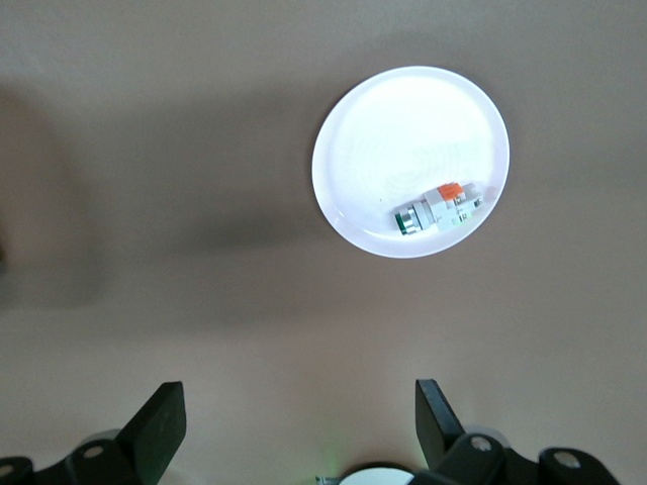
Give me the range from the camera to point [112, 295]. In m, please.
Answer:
0.468 m.
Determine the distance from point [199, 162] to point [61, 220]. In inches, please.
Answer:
7.0 in.
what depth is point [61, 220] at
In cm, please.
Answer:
42.5 cm.
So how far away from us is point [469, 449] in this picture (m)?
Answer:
0.101 m.
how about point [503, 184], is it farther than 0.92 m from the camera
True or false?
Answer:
False.
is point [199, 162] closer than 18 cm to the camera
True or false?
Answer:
False.
